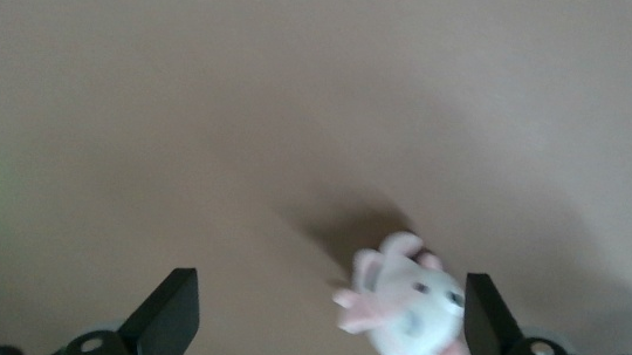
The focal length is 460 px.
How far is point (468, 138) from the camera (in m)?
0.573
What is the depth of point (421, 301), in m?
0.530
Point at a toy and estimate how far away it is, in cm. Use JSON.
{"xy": [405, 300], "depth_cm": 53.2}
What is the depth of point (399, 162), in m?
0.581
